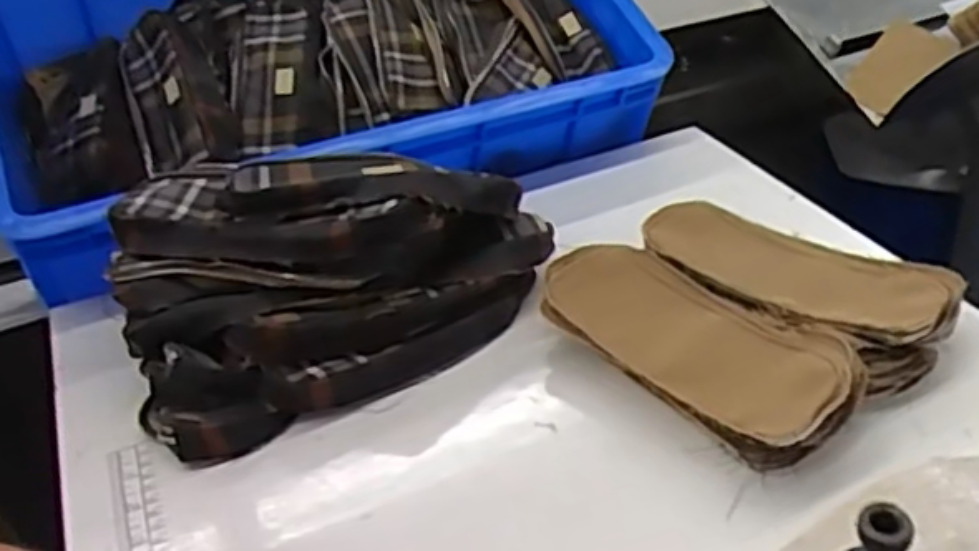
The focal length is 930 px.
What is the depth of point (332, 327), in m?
0.54
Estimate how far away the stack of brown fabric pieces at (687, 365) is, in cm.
55.6
